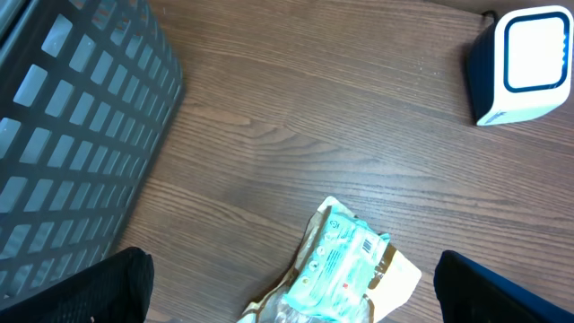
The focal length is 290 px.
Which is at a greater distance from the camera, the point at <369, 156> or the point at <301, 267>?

The point at <369, 156>.

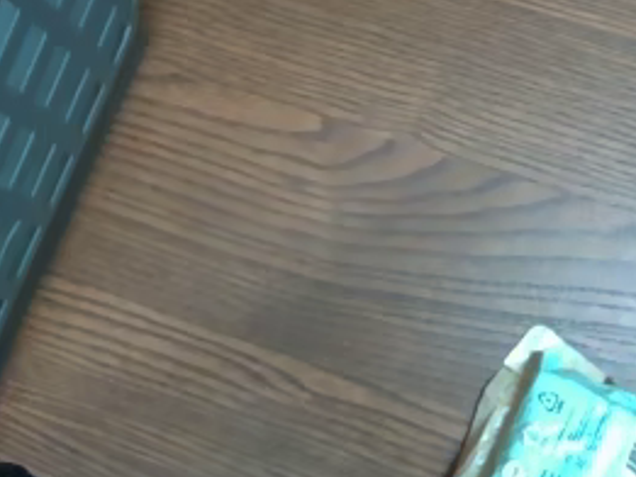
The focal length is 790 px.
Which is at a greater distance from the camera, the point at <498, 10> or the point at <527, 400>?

The point at <498, 10>.

